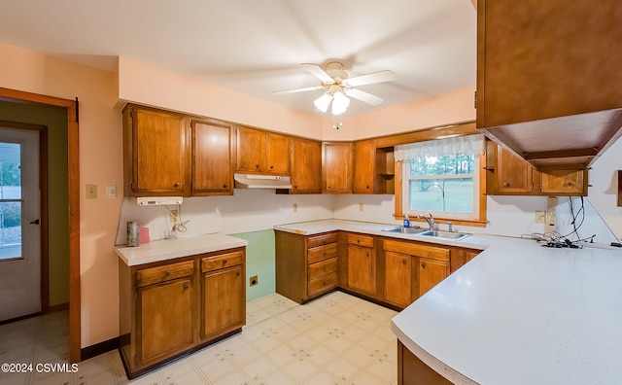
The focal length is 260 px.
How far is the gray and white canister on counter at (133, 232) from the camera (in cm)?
229.9
